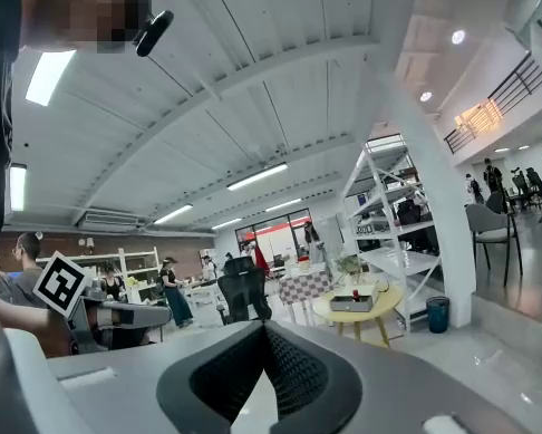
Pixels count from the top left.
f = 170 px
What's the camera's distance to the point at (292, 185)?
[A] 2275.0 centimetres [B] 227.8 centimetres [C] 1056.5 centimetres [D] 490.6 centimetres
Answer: [D]
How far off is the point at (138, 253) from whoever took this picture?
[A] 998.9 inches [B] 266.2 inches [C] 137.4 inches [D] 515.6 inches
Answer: [C]
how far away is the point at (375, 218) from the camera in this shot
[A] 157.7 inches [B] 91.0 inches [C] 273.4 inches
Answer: [B]
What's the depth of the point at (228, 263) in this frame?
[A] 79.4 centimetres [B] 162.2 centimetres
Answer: [B]
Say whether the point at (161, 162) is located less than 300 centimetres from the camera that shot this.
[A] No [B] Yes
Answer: [B]
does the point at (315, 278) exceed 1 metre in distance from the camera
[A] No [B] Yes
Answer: [B]
